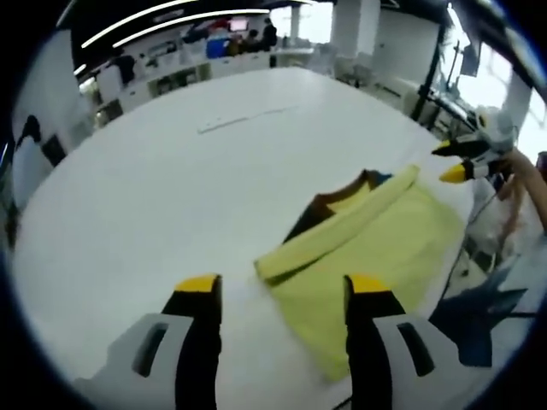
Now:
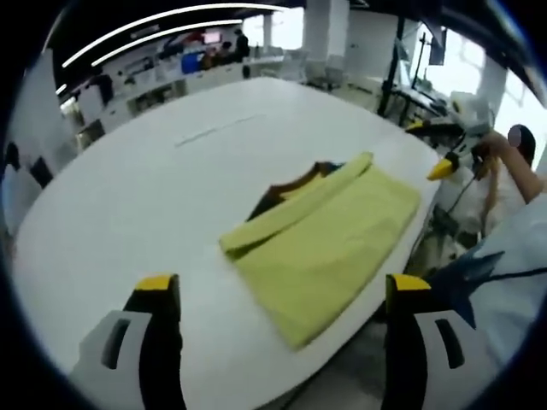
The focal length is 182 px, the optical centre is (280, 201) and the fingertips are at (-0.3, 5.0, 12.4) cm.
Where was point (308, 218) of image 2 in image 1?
[358, 238]
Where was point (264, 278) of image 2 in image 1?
[307, 310]
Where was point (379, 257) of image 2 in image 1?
[423, 286]
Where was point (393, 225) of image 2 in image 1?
[437, 250]
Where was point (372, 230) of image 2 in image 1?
[417, 255]
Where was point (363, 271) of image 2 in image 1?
[409, 302]
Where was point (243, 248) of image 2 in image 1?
[283, 272]
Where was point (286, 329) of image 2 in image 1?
[323, 363]
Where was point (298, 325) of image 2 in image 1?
[336, 360]
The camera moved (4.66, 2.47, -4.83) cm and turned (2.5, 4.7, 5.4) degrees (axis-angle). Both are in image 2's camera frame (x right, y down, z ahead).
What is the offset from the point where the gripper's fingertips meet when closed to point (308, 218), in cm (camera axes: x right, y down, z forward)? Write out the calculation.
In image 1: (358, 238)
Lens distortion: too large to triangulate
Estimated depth ≈ 28.2 cm
Right of the camera ≈ 4.2 cm
Down from the camera ≈ 2.7 cm
From the fingertips = (right, down, depth) - fingertips = (4.2, 2.7, 28.2) - (-0.3, 5.0, 12.4) = (4.5, -2.3, 15.8) cm
Between the fingers? no
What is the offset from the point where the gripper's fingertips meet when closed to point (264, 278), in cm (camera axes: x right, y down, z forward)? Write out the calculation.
In image 1: (307, 310)
Lens distortion: too large to triangulate
Estimated depth ≈ 21.7 cm
Right of the camera ≈ -2.1 cm
Down from the camera ≈ 9.8 cm
From the fingertips = (right, down, depth) - fingertips = (-2.1, 9.8, 21.7) - (-0.3, 5.0, 12.4) = (-1.8, 4.8, 9.3) cm
Between the fingers? no
